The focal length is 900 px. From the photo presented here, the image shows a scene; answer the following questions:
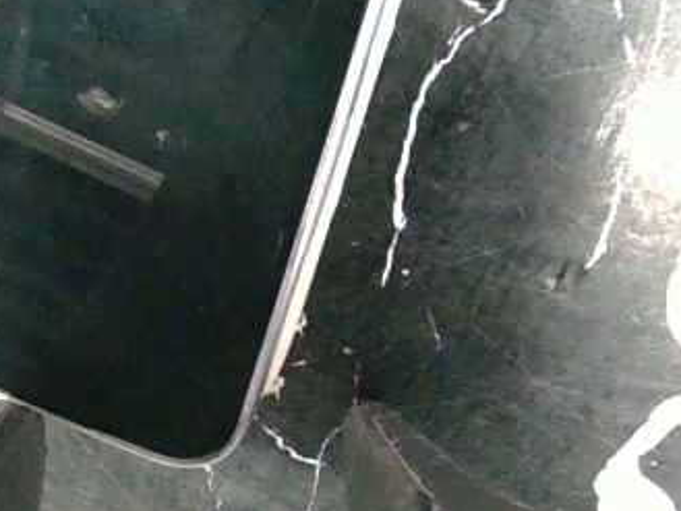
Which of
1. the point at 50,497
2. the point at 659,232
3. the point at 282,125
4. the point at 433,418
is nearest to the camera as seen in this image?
the point at 282,125

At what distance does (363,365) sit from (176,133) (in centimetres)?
5.5

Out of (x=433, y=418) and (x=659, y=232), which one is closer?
(x=659, y=232)

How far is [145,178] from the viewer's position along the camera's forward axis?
0.113 m

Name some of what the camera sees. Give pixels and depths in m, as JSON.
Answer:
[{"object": "phone", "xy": [81, 123], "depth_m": 0.112}]

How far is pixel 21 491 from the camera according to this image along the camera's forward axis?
12.1cm

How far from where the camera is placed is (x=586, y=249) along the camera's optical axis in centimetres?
13.2

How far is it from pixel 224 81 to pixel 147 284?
3.1 cm

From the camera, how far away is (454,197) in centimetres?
13.1

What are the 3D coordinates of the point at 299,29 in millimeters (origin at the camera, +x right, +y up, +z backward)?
(-5, 25, -102)

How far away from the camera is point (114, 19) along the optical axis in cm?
10.6

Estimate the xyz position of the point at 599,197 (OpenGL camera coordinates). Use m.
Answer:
(0.035, 0.008, -0.128)

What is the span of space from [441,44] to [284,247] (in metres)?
0.034

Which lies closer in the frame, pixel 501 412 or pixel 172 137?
pixel 172 137

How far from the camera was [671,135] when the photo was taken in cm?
12.3

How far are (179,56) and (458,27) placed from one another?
38mm

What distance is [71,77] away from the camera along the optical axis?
0.359 ft

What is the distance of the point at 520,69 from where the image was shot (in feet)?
0.400
